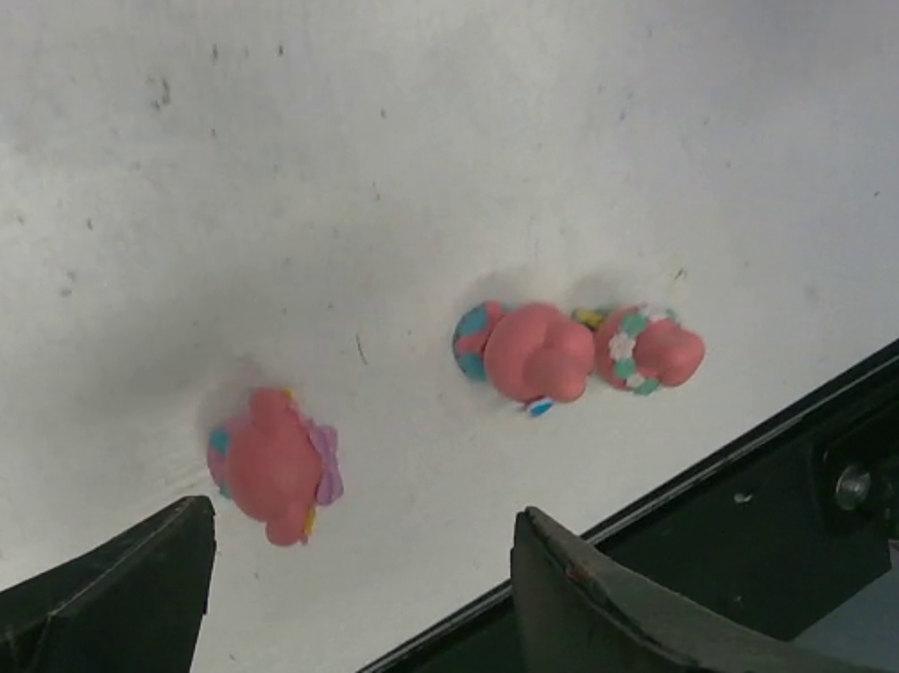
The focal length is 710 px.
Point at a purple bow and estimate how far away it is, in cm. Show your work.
Position in the image: (325, 437)
Endpoints: (321, 425), (331, 503)
Span in the image = √((331 - 321)² + (503 - 425)²) = 79 px
True span ≈ 2.9 cm
Distance = focal length × true span / span in the image = 710 × 2.9 / 79 = 26.1 cm
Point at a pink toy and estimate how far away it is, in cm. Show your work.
Position in the image: (273, 460)
Endpoints: (238, 506), (322, 426)
Span in the image = √((322 - 238)² + (506 - 426)²) = 116 px
True span ≈ 4.3 cm
Distance = focal length × true span / span in the image = 710 × 4.3 / 116 = 26.3 cm
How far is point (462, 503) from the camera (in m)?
0.35
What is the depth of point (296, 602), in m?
0.33
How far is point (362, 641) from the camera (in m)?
0.34
